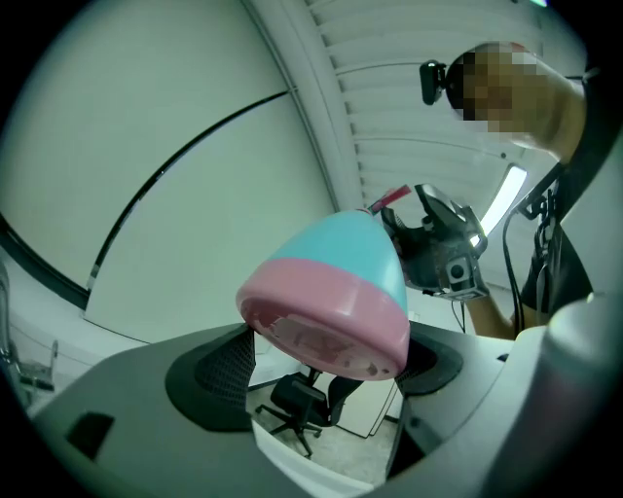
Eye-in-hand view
What's the distance to the spot at pixel column 212, row 195 from the camera position? (in m)
Answer:
0.77
What depth does the camera see the spot at pixel column 419, row 296 at? (in m)
Answer:
2.17
At what distance from the camera does the spot at pixel column 380, row 141 appear? (in m)
Answer:
1.33
Tell me the distance between the spot at pixel column 419, row 296 and the spot at pixel column 263, row 158. (in m)
Answer:
2.90
Range to the spot at pixel column 263, row 158? (in m)
Answer:
0.98
